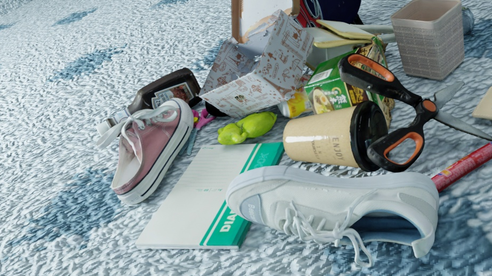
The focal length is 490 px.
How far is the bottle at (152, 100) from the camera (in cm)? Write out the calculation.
Opposite edges: (98, 124), (199, 92)
Actual size across the view ≈ 19.5 cm
Size in the image = √((199 - 98)² + (124 - 92)²) = 106 px
Depth = focal length · actual size / size in the image = 490 · 19.5 / 106 = 90.1 cm
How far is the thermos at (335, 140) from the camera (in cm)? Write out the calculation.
Opposite edges: (283, 132), (388, 132)
Actual size across the view ≈ 14.1 cm
Size in the image = 388 - 283 = 105 px
Depth = focal length · actual size / size in the image = 490 · 14.1 / 105 = 65.8 cm
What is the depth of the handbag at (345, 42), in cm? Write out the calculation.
Opposite edges: (306, 59), (393, 30)
Actual size across the view ≈ 16.1 cm
Size in the image = √((393 - 306)² + (59 - 30)²) = 92 px
Depth = focal length · actual size / size in the image = 490 · 16.1 / 92 = 85.8 cm
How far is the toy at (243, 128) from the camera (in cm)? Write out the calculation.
Opposite edges: (217, 139), (276, 116)
Actual size across the view ≈ 10.2 cm
Size in the image = √((276 - 217)² + (139 - 116)²) = 63 px
Depth = focal length · actual size / size in the image = 490 · 10.2 / 63 = 79.3 cm
